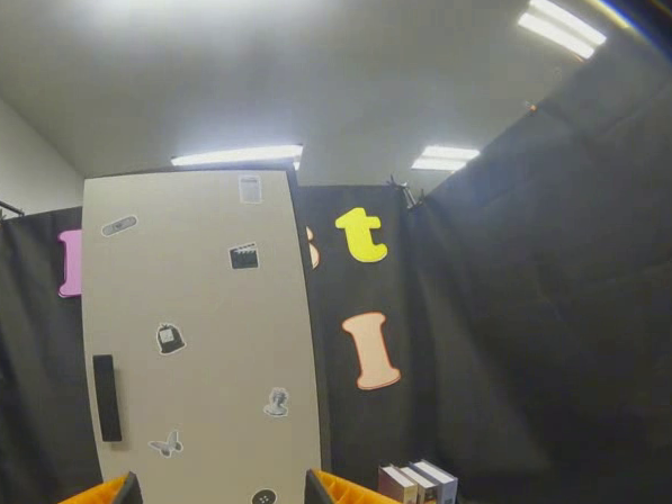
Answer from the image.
The distance between the camera and pixel (505, 384) comes out to 1.020m.
The distance from the camera to pixel (162, 311) is 0.452m.
The actual distance between pixel (505, 384) and pixel (162, 311) is close to 1.039m.
Pixel (6, 205) lies at roughly 1.136m from the camera.
The range from the camera to pixel (150, 368) is 0.414m.
Pixel (368, 450) sits 1.076m from the camera.
Pixel (150, 368) and pixel (314, 230) are 1.018m apart.
